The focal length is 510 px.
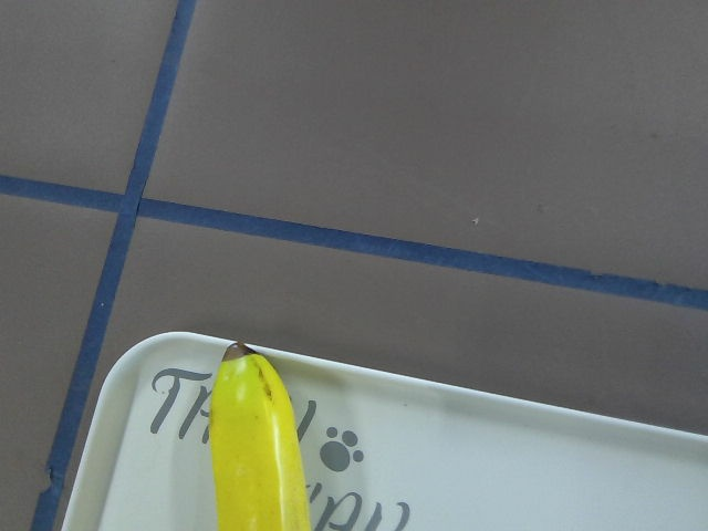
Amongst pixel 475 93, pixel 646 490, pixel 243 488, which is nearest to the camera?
pixel 243 488

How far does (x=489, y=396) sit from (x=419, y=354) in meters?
0.04

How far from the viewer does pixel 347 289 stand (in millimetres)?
253

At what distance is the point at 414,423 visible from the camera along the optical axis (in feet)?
0.78

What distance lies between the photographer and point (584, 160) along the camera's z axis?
263 millimetres

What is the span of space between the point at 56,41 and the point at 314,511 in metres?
0.28

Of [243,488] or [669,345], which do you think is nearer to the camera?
[243,488]

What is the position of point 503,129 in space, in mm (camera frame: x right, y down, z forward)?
(77, -72, 267)

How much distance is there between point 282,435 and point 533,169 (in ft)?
0.58

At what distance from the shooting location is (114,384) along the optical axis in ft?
0.77

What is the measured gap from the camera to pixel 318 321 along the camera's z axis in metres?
0.25

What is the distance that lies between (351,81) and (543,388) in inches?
7.23

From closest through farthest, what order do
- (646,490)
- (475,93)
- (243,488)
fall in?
1. (243,488)
2. (646,490)
3. (475,93)

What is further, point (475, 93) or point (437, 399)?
point (475, 93)

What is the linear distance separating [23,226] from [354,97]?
0.602ft

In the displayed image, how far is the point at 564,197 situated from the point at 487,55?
0.09 meters

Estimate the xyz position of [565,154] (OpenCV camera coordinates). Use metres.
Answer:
(0.108, -0.058, 0.263)

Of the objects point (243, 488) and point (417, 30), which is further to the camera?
point (417, 30)

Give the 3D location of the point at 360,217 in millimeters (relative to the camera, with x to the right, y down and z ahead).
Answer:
(3, -26, 260)

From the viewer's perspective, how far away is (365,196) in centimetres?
26.2

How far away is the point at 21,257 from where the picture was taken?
0.26 meters

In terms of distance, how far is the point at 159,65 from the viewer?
28.0 cm

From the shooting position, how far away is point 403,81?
27.4 centimetres
